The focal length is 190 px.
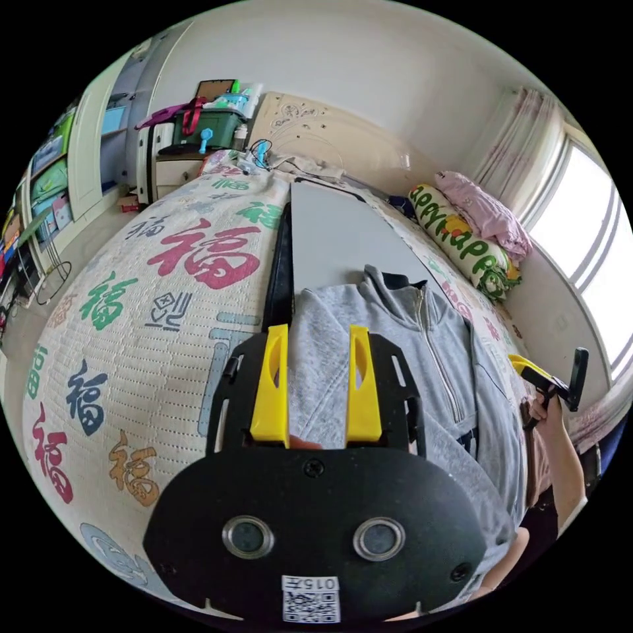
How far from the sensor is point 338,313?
13.99 inches

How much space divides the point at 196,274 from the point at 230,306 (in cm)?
12.0

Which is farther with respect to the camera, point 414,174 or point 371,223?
point 414,174

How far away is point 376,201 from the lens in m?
1.435

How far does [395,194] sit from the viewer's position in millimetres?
1787

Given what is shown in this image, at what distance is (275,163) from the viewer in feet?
3.772

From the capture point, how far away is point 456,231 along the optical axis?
1.138m

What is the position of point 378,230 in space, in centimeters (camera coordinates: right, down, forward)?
(28.6, -44.8, 80.2)

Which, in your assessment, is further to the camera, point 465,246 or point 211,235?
point 465,246

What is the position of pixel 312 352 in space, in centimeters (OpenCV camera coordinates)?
(-0.9, 4.5, 28.8)

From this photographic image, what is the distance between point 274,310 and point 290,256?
0.182 m

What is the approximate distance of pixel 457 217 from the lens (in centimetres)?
115.4

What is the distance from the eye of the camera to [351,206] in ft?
3.107

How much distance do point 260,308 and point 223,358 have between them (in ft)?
0.391

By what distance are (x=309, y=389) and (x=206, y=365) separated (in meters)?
0.152

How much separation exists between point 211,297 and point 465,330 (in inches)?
27.22

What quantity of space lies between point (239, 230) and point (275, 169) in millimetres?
1221

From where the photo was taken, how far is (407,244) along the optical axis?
33.43 inches

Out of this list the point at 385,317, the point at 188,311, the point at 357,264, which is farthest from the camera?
the point at 357,264

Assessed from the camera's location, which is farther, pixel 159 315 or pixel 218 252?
pixel 218 252

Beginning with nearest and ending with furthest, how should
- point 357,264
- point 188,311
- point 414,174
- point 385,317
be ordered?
point 188,311 → point 385,317 → point 357,264 → point 414,174

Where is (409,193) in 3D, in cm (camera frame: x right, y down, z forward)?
(99.1, -141.5, 158.2)

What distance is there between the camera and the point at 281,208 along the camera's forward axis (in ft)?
2.167
